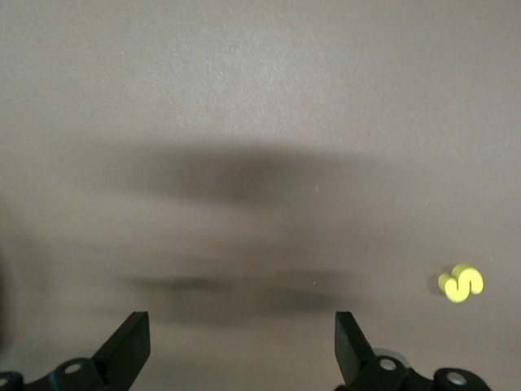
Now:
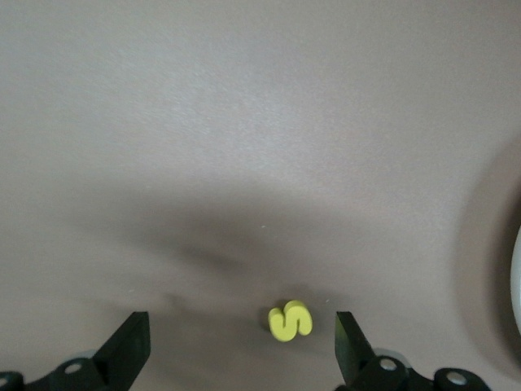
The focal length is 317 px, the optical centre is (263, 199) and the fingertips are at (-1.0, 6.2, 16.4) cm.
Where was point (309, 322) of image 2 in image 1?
[481, 283]
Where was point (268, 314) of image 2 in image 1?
[438, 280]
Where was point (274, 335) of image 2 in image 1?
[449, 297]
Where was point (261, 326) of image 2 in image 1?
[432, 291]
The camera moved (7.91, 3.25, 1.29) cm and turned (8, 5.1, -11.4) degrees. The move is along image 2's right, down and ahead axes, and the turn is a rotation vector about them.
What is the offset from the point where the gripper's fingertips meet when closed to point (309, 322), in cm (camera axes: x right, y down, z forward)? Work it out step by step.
Match in image 1: (481, 283)
Lens distortion: small
Without the rotation = (481, 283) rotated by (-8, -5.1, 11.4) degrees = (428, 366)
Disparity in x = 428 - 309 = 119 px
Pixels from centre = 428 - 263 = 165 px
Depth = (focal length * move right - pixels from centre * move ahead) / disparity = (317 * 7.91 - 165 * 1.29) / 119 = (2507.47 - 212.85) / 119 = 2294.62 / 119 = 19.3 cm
Right of the camera = (x - centre x) * depth / focal length = (309 - 263) * 19.3 / 317 = 2.8 cm
Down from the camera = (y - centre y) * depth / focal length = (322 - 199) * 19.3 / 317 = 7.5 cm
Offset = (right, down, depth) - fingertips = (2.8, 7.5, 19.3) - (-1.0, 6.2, 16.4) = (3.8, 1.3, 2.9) cm
Between the fingers? no
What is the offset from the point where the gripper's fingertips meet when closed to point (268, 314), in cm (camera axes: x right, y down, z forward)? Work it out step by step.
Match in image 1: (438, 280)
Lens distortion: small
Without the rotation = (438, 280) rotated by (-8, -5.1, 11.4) degrees = (387, 356)
Disparity in x = 387 - 268 = 119 px
Pixels from centre = 387 - 263 = 124 px
Depth = (focal length * move right - pixels from centre * move ahead) / disparity = (317 * 7.91 - 124 * 1.29) / 119 = (2507.47 - 159.96) / 119 = 2347.51 / 119 = 19.7 cm
Right of the camera = (x - centre x) * depth / focal length = (268 - 263) * 19.7 / 317 = 0.3 cm
Down from the camera = (y - centre y) * depth / focal length = (314 - 199) * 19.7 / 317 = 7.1 cm
Offset = (right, down, depth) - fingertips = (0.3, 7.1, 19.7) - (-1.0, 6.2, 16.4) = (1.3, 0.9, 3.3) cm
Between the fingers? no
